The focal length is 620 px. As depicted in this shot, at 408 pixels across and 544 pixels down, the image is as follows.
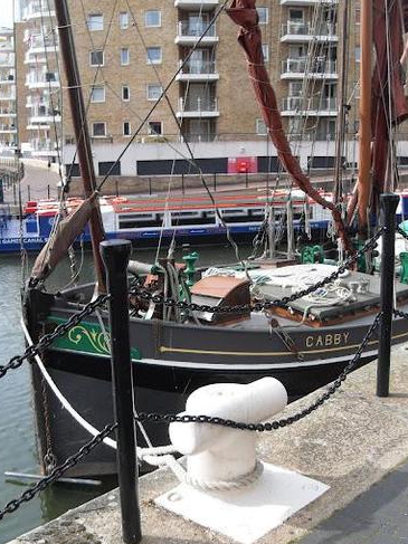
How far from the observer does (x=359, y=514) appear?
296cm

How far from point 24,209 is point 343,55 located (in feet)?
80.9

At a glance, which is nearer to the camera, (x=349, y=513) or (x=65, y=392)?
(x=349, y=513)

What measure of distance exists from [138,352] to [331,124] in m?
39.8

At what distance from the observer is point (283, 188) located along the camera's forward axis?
3349 cm

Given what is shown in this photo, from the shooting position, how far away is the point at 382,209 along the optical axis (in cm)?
407

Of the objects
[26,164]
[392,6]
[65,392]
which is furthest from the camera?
[26,164]

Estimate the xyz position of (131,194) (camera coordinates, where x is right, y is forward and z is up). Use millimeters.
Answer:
(-4450, 37700, 4726)

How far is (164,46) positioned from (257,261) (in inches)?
1358

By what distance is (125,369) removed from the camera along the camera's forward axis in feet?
8.66

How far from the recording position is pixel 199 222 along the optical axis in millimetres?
30915

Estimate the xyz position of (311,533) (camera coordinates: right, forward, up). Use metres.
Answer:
(0.49, 2.82, -1.20)

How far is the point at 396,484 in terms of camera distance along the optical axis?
3.23m

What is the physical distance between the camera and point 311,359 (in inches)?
364

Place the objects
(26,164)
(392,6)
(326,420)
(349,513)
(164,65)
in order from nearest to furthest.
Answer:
(349,513) → (326,420) → (392,6) → (164,65) → (26,164)

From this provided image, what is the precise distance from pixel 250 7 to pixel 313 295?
4.45m

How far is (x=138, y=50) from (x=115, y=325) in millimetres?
43698

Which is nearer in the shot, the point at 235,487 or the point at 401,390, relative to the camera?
the point at 235,487

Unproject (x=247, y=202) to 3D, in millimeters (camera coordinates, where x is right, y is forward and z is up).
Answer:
(2184, 30787, 3472)

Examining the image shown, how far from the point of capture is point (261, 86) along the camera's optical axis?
1020cm

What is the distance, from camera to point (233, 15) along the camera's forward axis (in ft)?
30.2

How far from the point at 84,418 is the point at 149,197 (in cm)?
2561

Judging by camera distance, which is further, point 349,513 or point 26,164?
point 26,164
